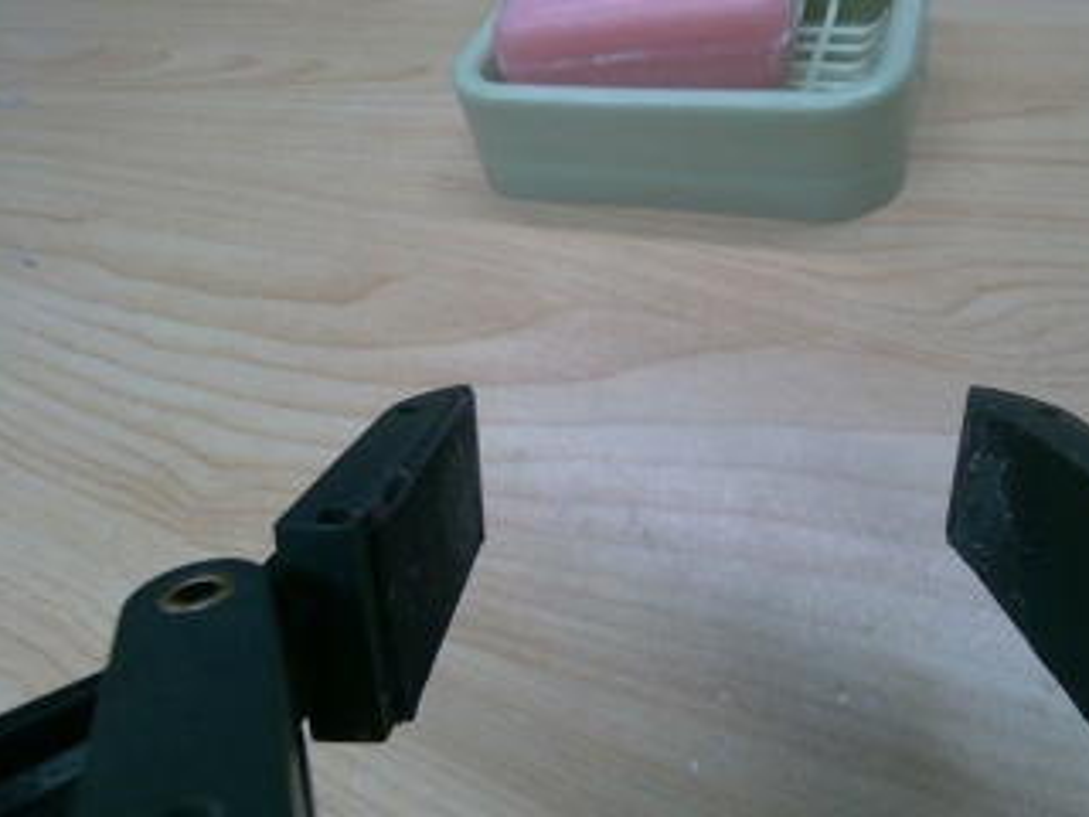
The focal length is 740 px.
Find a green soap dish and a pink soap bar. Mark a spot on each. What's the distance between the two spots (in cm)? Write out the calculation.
Green soap dish: at (791, 151), depth ≈ 17.6 cm
Pink soap bar: at (634, 42), depth ≈ 18.2 cm
Offset across the image ≈ 4.8 cm
Depth offset = 18.2 - 17.6 = 0.6 cm
Distance = √(offset across the image² + depth offset²) = √(4.8² + 0.6²) = 4.8 cm
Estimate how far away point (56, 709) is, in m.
0.061
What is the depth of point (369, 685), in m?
0.073
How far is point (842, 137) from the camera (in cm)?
17.0
